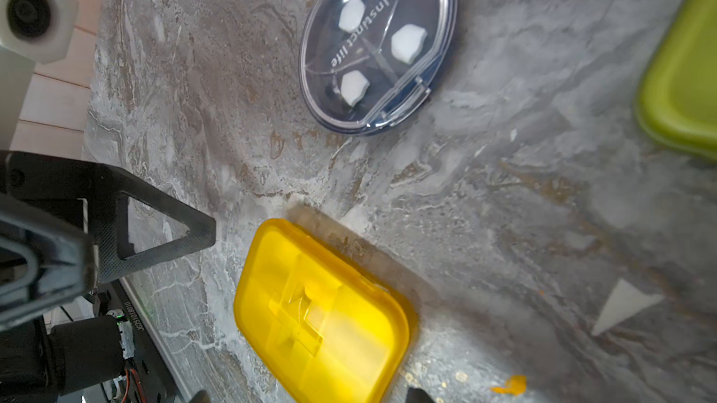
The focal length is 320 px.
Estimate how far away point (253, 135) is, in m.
0.21
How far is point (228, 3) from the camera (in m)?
0.23
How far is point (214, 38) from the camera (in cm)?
23.7
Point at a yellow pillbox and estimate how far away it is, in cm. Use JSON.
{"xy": [320, 328], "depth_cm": 14.9}
